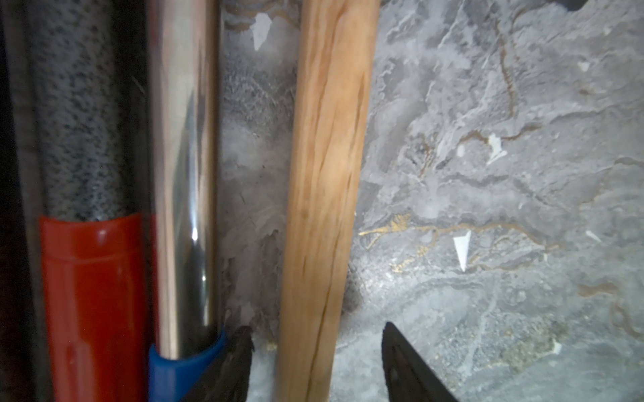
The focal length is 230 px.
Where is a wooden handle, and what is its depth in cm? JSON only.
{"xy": [338, 22], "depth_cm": 6.7}
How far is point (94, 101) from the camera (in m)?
0.062
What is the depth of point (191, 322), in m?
0.074
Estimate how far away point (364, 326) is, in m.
0.111
